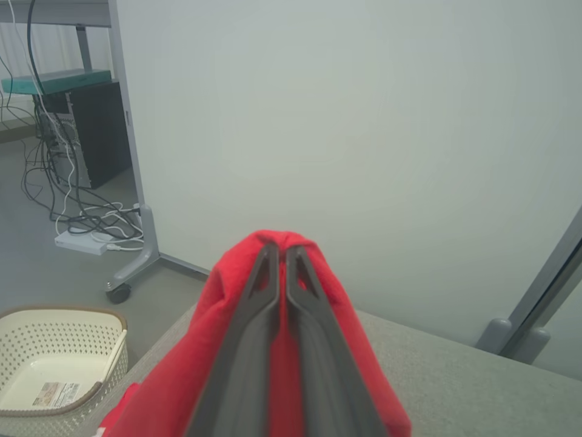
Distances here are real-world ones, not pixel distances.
| d(the point at (541, 89), the point at (68, 136)) | 1.545 metres |
| farther from lens, the point at (68, 136) or the point at (235, 227) | the point at (68, 136) |
| range to the point at (267, 203) | 0.686 metres |
| distance from camera to the point at (409, 136) | 0.514 metres |
| the point at (66, 380) camera depth | 0.591 metres |
| real distance the point at (235, 227) to the point at (415, 115) | 0.473 metres |
| sensor-to-point at (541, 89) distance | 0.422 metres |
